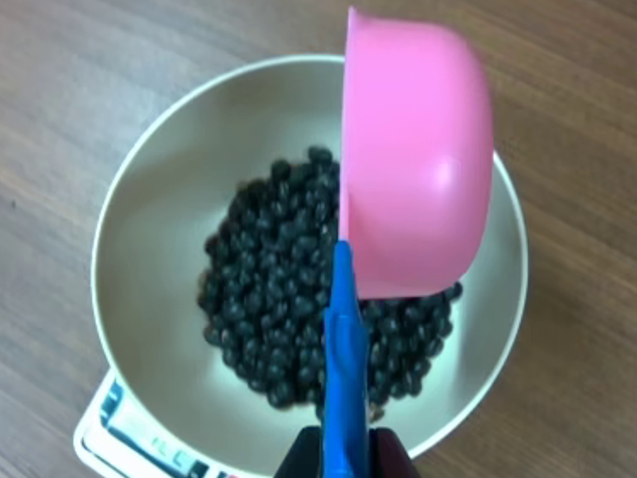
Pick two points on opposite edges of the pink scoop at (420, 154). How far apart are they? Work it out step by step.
True span: about 3.6 cm
Edges: (341, 153), (492, 156)
Apparent span = sqrt((492 - 341)^2 + (156 - 153)^2) = 151 px
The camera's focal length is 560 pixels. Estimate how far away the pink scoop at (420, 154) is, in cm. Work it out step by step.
Distance = focal length * true span / apparent span = 560 * 3.6 / 151 = 13.4 cm
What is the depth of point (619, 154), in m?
0.313
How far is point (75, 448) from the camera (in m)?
0.288
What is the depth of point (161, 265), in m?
0.251
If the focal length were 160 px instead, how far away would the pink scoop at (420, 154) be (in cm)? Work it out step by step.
Distance = focal length * true span / apparent span = 160 * 3.6 / 151 = 3.8 cm
